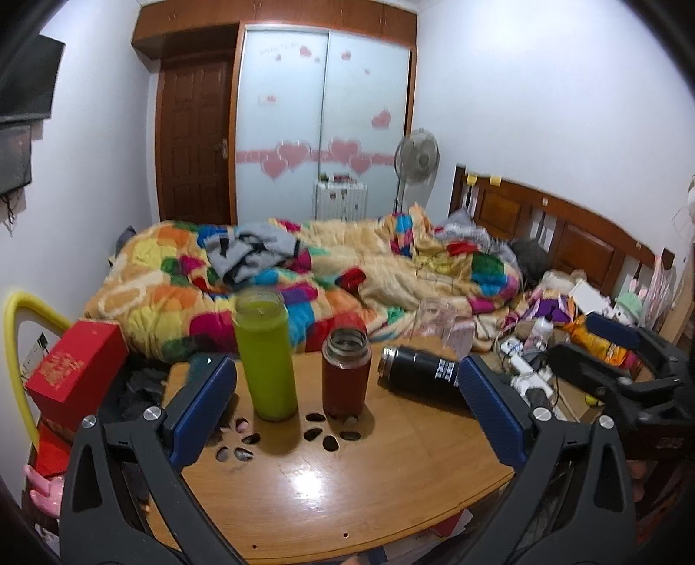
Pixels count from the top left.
Moving the black flask toward the green bottle: is that a move to the left or to the right in this view?

left

Quick one: the open red-brown cup narrower than 4 cm? True or false?

false

Imagine sliding the green bottle at (266, 356) to where the open red-brown cup at (345, 373) is: how far left/right, up/down and forward/back does it go, by the camera's axes? [cm]

8.6 right, 2.5 down, 2.5 forward

